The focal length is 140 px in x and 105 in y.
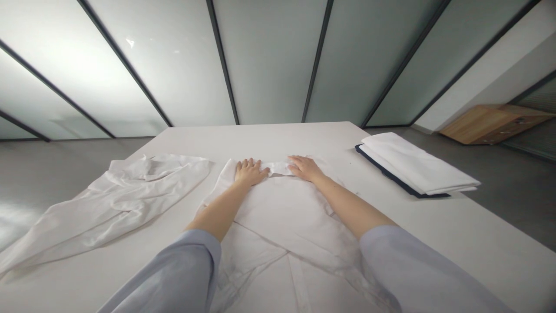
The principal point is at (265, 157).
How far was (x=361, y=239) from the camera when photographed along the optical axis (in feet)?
0.867

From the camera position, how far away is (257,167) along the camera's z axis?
0.498 metres

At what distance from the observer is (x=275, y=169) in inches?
19.33

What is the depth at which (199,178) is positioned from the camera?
483mm

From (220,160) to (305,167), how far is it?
378 millimetres

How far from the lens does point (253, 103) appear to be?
1.809 meters

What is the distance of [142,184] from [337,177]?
0.652 meters

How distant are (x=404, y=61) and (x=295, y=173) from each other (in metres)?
2.241

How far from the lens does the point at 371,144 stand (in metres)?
0.534

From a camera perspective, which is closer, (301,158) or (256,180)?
(256,180)

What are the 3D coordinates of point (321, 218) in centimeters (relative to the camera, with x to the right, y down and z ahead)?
(14.2, 20.7, 34.5)

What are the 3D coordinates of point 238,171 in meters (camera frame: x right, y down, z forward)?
(-0.099, 0.069, 0.482)

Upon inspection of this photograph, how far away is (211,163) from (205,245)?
0.392 meters

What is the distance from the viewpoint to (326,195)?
1.267 ft

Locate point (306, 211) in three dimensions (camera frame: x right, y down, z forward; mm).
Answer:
(109, 191, 361)

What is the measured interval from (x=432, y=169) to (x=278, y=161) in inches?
18.35

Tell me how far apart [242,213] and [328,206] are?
0.241 metres

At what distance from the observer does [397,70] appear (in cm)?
152.6

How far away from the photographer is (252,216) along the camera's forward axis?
14.01 inches
